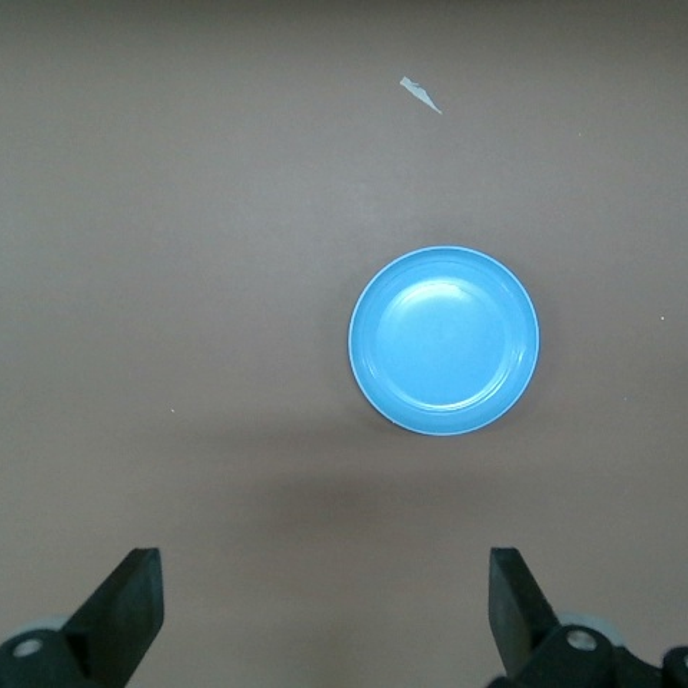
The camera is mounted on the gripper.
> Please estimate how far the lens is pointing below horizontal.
85°
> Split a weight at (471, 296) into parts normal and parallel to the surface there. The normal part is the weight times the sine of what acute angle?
86°
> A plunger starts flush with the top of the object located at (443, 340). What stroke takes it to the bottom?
0.016 meters
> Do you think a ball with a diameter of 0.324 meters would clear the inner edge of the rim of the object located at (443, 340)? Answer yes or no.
No
